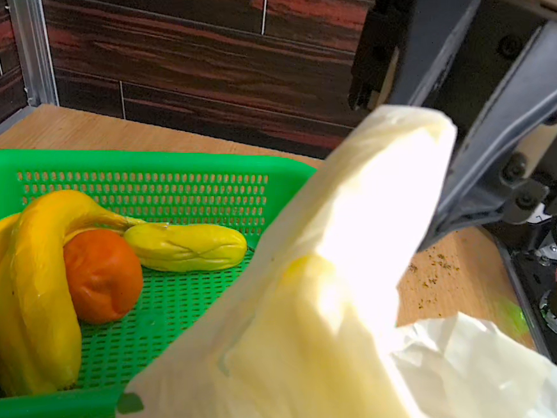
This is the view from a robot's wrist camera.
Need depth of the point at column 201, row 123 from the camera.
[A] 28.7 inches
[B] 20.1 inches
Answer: A
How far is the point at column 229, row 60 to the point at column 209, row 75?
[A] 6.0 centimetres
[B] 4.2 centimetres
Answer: B
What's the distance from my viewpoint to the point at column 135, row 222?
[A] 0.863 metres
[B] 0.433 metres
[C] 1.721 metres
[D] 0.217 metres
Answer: B
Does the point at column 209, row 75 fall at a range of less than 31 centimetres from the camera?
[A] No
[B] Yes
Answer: A
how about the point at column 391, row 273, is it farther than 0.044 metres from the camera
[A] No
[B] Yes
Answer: B
